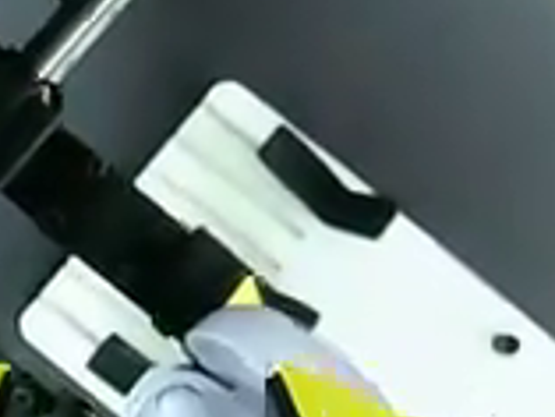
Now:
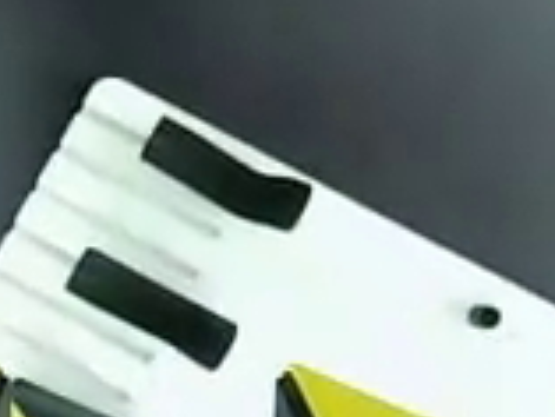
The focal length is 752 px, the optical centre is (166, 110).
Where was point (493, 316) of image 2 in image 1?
[512, 345]
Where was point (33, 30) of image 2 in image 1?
[160, 25]
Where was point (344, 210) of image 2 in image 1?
[411, 233]
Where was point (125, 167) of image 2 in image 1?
[234, 163]
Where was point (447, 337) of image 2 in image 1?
[474, 357]
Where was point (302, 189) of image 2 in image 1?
[386, 208]
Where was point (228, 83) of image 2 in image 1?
[325, 105]
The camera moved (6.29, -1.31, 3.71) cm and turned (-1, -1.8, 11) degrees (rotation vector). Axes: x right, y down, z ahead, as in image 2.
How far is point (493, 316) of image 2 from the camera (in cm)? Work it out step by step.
Same point in image 1: (512, 345)
Lens distortion: too large to triangulate
Depth by eye ≈ 29.5 cm
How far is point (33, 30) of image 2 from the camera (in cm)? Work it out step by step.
Same point in image 1: (160, 25)
Lens distortion: small
Without the rotation = (160, 25) rotated by (1, 1.8, -11) degrees = (166, 12)
Disparity in x = 166 − 33 = 133 px
Pixels from centre = 166 − 166 = 0 px
Depth = (focal length × move right − pixels from centre × move ahead) / disparity = (752 × 6.29 − 0 × 3.71) / 133 = (4730.08 − 0) / 133 = 4730.08 / 133 = 35.6 cm
